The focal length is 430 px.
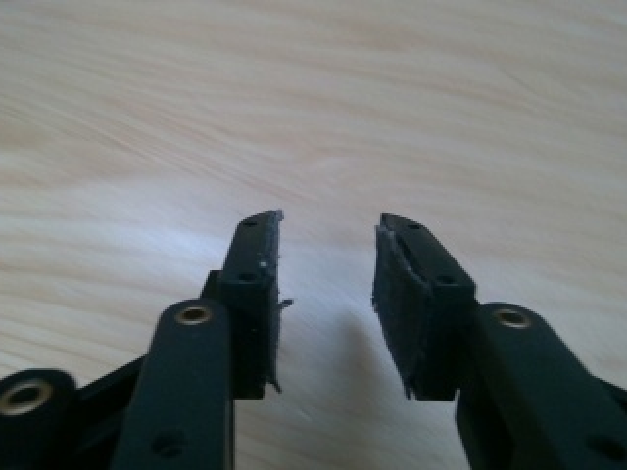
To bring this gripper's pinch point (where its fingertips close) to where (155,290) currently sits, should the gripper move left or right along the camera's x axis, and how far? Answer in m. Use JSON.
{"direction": "left", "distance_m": 0.049}

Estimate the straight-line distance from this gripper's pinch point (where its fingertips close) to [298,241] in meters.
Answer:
0.023

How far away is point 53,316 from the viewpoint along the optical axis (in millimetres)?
115

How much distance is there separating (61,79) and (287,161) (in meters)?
0.099

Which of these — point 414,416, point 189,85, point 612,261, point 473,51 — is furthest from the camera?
point 473,51

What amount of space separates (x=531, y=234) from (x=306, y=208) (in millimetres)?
74

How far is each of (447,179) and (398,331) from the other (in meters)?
0.081

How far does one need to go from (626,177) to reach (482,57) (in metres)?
0.074

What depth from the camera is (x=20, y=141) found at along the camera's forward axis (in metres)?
0.146

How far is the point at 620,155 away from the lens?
0.162m

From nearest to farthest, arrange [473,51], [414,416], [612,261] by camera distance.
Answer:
[414,416], [612,261], [473,51]

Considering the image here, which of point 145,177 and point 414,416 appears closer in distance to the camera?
point 414,416

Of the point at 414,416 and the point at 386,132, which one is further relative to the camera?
the point at 386,132

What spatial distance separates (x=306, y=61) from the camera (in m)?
0.178

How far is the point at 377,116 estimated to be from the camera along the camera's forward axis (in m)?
0.164

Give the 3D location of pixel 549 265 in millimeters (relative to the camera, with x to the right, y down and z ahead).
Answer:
(73, 9, 136)

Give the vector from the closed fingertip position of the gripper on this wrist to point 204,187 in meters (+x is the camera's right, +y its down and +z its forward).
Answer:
(-0.040, -0.023, 0.029)

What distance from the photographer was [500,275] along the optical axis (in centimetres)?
13.3

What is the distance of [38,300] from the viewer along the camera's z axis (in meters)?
0.117

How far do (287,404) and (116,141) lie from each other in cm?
10.8

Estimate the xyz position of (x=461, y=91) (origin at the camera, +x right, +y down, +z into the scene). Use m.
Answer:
(0.059, -0.058, 0.174)

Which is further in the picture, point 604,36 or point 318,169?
point 604,36

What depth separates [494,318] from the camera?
7.2 centimetres

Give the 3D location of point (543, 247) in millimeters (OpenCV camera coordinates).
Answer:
(73, 4, 139)

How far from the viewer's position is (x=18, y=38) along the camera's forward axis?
0.574ft

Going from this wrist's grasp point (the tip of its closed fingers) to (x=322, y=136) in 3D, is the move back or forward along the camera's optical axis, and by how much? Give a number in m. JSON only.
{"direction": "forward", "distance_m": 0.044}

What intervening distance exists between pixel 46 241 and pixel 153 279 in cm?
3.7
